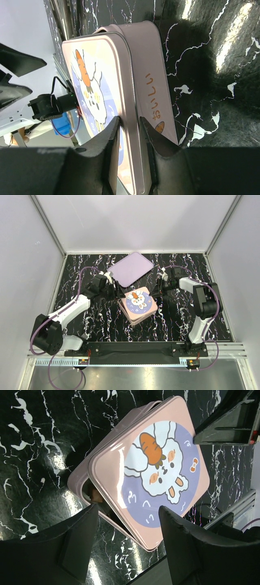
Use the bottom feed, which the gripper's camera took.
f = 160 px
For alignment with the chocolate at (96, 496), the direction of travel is left.
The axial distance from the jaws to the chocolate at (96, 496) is 3.9cm.
